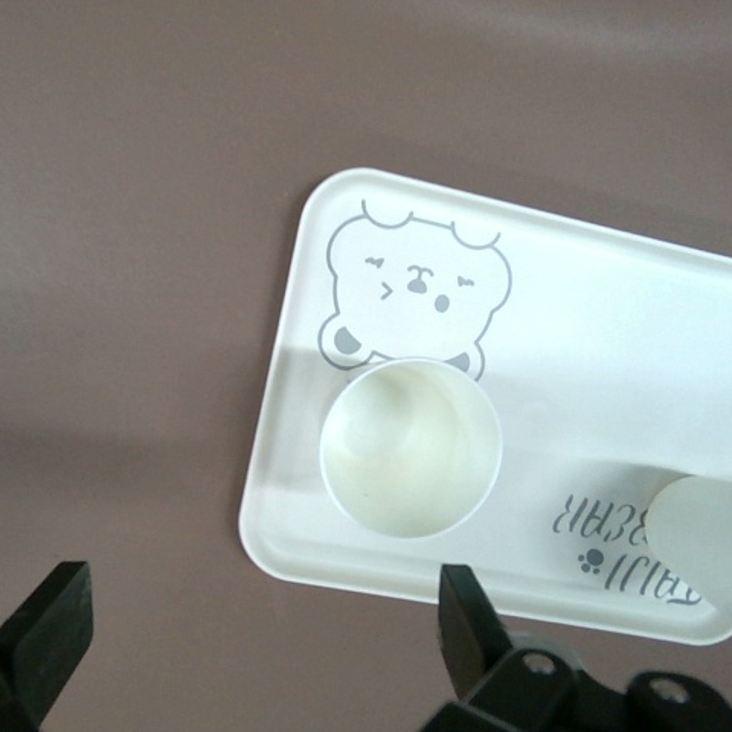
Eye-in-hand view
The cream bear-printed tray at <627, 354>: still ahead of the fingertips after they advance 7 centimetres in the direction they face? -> Yes.
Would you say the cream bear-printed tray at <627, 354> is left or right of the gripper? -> right
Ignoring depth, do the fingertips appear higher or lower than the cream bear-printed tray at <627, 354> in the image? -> Lower.
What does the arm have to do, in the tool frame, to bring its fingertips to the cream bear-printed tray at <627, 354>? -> 19.4 centimetres right, then 5.7 centimetres up, then 17.4 centimetres forward.
